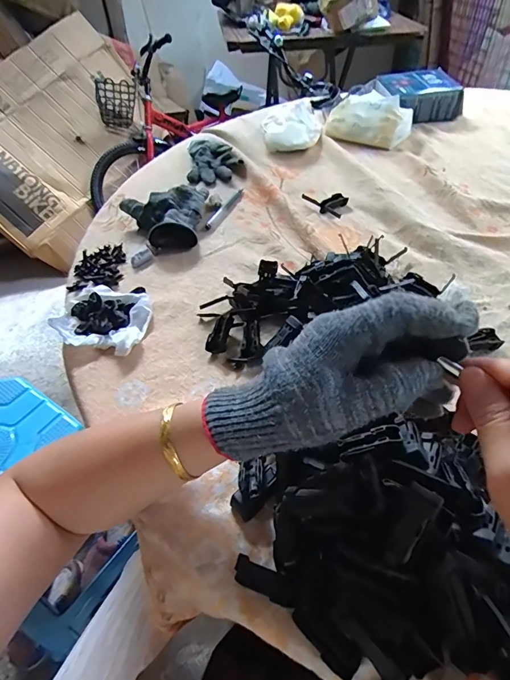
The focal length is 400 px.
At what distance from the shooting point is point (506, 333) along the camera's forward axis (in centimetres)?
42.2

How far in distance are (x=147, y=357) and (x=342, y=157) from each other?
1.756 feet

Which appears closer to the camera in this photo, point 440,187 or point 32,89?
point 440,187

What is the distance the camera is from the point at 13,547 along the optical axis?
25.7 cm

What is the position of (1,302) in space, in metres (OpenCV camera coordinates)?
(-1.222, -0.182, 1.922)

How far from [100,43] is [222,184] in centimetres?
210.5

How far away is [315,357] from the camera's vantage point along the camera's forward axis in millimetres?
217

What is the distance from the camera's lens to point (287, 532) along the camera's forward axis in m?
0.276

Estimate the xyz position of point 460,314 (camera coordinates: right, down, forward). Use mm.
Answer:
(109, -13, 212)

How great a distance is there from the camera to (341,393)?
21.4cm

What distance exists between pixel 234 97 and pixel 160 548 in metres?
2.431

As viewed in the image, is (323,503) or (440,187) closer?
(323,503)

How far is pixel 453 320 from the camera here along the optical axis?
21.1 cm

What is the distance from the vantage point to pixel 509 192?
625 mm

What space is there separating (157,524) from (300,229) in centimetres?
41.5

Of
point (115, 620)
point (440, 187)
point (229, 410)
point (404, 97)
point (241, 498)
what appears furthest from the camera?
point (404, 97)

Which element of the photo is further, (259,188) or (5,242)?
(5,242)

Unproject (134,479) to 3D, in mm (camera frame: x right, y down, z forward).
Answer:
(-84, 98, 280)

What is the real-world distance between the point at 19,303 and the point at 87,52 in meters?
1.378

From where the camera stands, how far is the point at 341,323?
0.218 metres

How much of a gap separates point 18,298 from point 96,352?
5.954ft

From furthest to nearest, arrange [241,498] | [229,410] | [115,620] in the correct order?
[115,620]
[241,498]
[229,410]

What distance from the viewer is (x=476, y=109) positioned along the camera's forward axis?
83.0 centimetres
